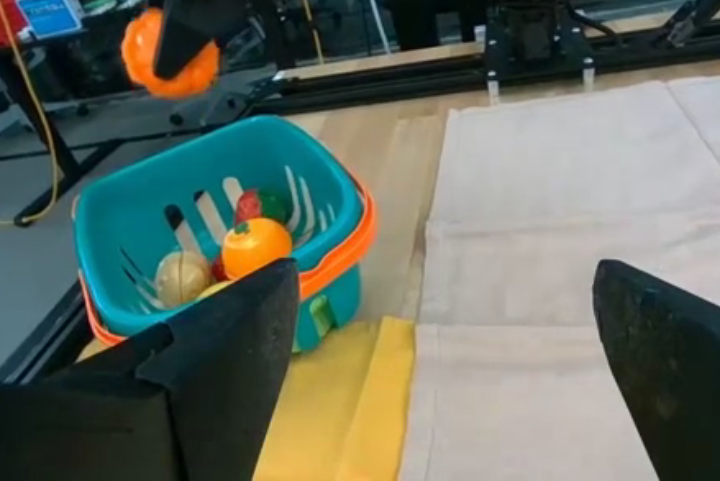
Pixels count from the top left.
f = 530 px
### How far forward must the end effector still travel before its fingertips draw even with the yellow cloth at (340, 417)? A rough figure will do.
14 cm

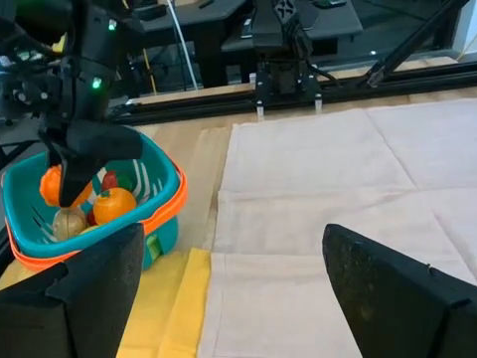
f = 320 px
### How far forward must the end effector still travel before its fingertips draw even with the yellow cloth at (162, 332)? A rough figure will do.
12 cm

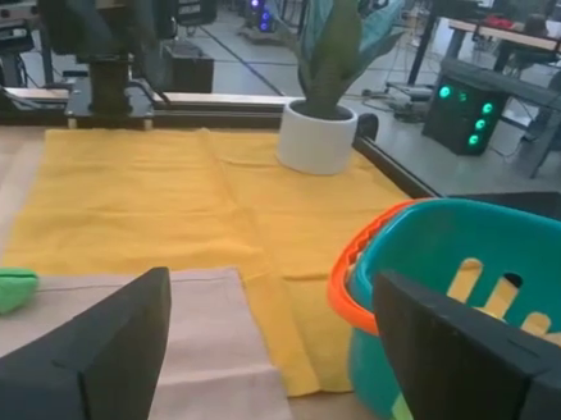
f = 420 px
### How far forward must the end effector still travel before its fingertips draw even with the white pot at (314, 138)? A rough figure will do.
43 cm

